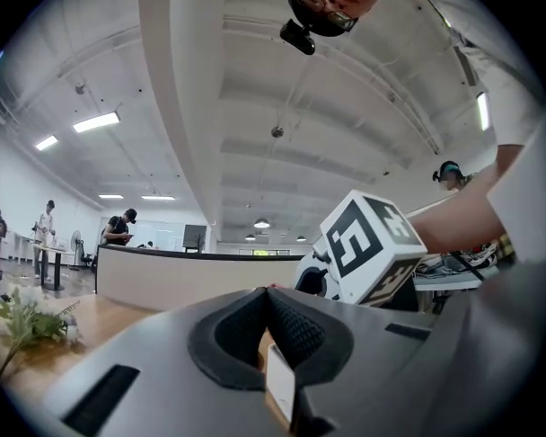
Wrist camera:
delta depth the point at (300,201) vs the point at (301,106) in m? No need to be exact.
around 3.3m
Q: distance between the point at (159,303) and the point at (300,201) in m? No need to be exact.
around 5.4m
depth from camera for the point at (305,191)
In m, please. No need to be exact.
around 4.9m
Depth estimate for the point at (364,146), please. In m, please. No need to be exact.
around 3.0m
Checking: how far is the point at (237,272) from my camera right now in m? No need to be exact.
around 0.6m
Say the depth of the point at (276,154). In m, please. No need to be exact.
around 3.4m
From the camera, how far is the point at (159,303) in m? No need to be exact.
around 0.4m
